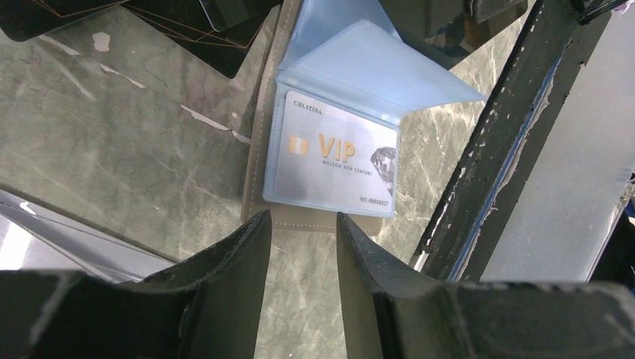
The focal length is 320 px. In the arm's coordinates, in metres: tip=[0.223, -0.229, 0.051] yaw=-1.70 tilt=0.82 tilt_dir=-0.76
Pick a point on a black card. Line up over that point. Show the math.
Black card: at (29, 16)
Spot straight below the gripper: (288, 209)
Error right in the image ≈ -0.089 m
Error up in the image ≈ 0.080 m
Image right, in the arm's axes = (cos(yaw), sin(yaw)) = (cos(-1.70), sin(-1.70)) = (-0.129, -0.992)
Image up, in the arm's axes = (-sin(yaw), cos(yaw)) = (0.992, -0.129)
Move = error right × image right + error up × image up = -0.089 × (-0.129, -0.992) + 0.080 × (0.992, -0.129) = (0.091, 0.078) m
Target = tip + move = (0.223, -0.229) + (0.091, 0.078) = (0.314, -0.151) m
Distance to move = √(0.091² + 0.078²) = 0.120 m
Lined up before moving (within 0.02 m)? 0.120 ≥ 0.02, so no
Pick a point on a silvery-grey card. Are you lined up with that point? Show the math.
Silvery-grey card: at (336, 171)
Spot straight below the gripper: (288, 209)
Error right in the image ≈ 0.032 m
Error up in the image ≈ 0.015 m
Image right, in the arm's axes = (cos(yaw), sin(yaw)) = (cos(-1.70), sin(-1.70)) = (-0.129, -0.992)
Image up, in the arm's axes = (-sin(yaw), cos(yaw)) = (0.992, -0.129)
Move = error right × image right + error up × image up = 0.032 × (-0.129, -0.992) + 0.015 × (0.992, -0.129) = (0.011, -0.034) m
Target = tip + move = (0.223, -0.229) + (0.011, -0.034) = (0.234, -0.263) m
Distance to move = √(0.011² + (-0.034)²) = 0.036 m
Lined up (within 0.02 m)? 0.036 ≥ 0.02, so no
